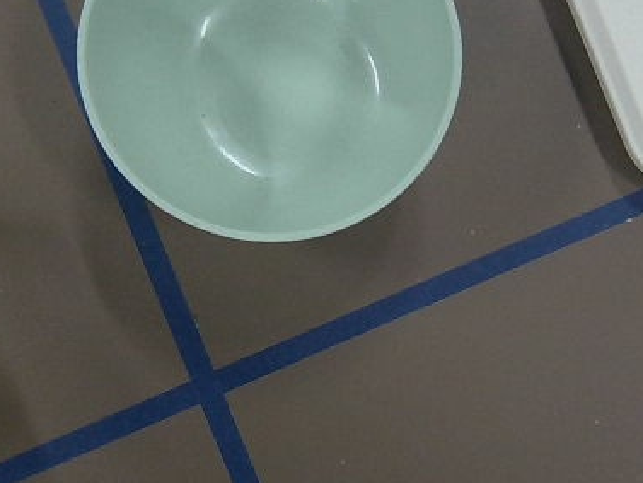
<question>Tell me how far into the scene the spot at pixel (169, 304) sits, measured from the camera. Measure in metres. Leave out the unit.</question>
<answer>0.328</answer>
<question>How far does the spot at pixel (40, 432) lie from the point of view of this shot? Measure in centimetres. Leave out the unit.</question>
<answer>32.4</answer>
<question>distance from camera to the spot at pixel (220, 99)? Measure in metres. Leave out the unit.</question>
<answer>0.322</answer>
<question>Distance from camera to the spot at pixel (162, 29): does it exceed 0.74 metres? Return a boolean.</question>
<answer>False</answer>
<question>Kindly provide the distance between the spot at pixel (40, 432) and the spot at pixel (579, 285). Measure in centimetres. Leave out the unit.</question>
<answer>22.8</answer>
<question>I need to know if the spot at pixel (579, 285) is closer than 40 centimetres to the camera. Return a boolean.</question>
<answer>True</answer>
